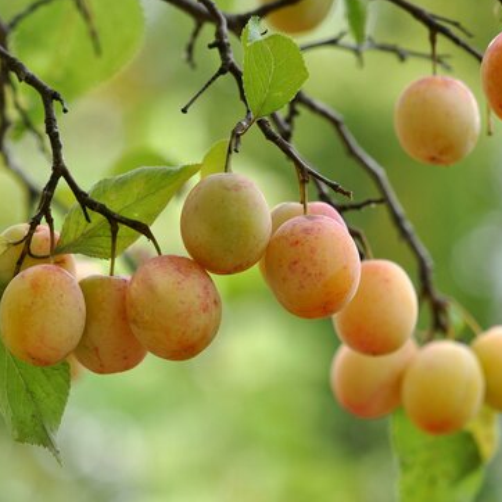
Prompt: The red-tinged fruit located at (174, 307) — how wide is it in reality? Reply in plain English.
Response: It's about 3.0 cm across.

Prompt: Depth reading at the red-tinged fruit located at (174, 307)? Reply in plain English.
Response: Approximately 43.5 cm.

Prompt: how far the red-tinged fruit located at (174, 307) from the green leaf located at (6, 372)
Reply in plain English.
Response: Best guess: 6.4 cm.

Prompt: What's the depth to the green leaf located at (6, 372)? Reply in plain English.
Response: Depth: 46.7 cm.

